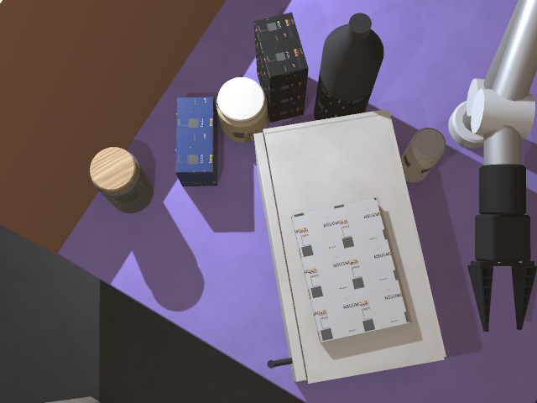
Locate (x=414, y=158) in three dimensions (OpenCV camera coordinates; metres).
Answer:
(0.230, -0.068, 1.024)

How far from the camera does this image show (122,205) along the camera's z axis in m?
1.061

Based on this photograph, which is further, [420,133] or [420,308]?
[420,133]

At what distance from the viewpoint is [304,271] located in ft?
2.925

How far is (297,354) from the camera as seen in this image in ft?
2.861

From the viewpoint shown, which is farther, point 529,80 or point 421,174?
point 421,174

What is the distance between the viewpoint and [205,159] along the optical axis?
3.478ft

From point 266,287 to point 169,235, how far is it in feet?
0.618

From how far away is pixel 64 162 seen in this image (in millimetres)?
1333

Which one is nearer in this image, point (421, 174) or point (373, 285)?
point (373, 285)

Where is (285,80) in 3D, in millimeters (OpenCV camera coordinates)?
(27, -187, 1006)

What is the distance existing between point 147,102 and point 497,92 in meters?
0.931

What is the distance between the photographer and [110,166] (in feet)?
3.269

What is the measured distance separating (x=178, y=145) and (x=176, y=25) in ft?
1.759

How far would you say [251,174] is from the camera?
1139 mm

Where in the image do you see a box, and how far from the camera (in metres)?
(281, 66), 0.987 metres

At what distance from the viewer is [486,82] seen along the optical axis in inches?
39.50

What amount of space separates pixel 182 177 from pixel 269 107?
0.189 metres
